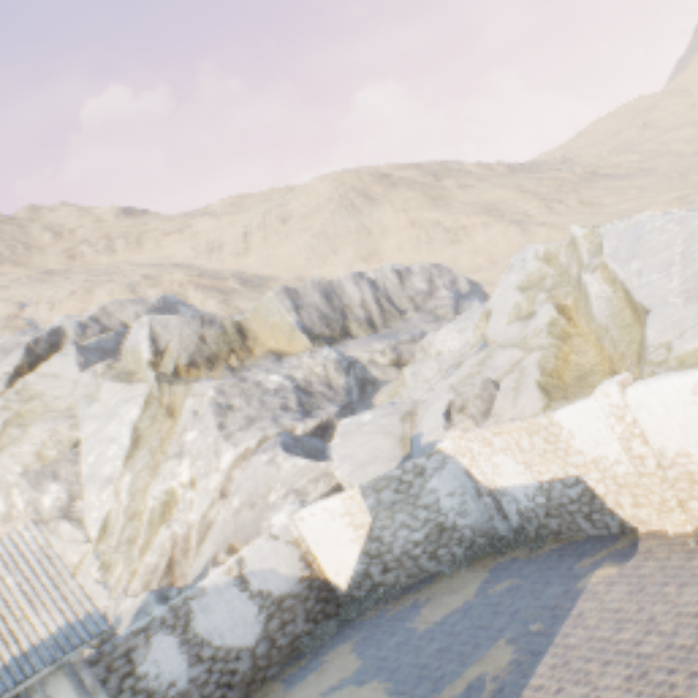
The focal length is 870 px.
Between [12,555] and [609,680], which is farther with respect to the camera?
[12,555]

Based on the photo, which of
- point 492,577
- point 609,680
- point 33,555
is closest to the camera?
point 609,680

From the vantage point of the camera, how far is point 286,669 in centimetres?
2303

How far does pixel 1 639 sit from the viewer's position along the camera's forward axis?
20.8 metres

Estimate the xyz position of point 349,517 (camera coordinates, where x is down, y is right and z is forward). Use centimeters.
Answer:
(447, 23, 2417)

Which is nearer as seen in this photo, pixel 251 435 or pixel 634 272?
pixel 634 272

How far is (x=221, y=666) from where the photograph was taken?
74.4ft

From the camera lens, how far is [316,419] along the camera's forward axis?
3568cm

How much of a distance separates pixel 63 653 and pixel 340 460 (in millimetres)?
9391

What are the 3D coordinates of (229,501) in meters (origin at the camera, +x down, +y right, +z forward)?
(5.29, -3.80, 32.82)

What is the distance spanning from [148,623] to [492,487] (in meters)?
8.55

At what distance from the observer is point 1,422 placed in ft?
171

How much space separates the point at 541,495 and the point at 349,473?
7.74m

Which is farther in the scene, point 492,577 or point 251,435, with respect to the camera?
point 251,435

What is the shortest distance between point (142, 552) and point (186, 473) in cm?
381

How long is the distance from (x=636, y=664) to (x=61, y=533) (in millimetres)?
36368

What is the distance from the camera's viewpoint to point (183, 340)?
4586 cm

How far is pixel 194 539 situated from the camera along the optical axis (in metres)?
33.7

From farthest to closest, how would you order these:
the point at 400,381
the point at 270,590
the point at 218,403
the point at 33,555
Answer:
the point at 400,381, the point at 218,403, the point at 270,590, the point at 33,555

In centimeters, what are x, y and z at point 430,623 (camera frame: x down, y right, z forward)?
(611, 198, 1984)

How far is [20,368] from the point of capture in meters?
56.3

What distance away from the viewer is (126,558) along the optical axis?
138 ft

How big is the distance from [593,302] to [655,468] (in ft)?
29.8
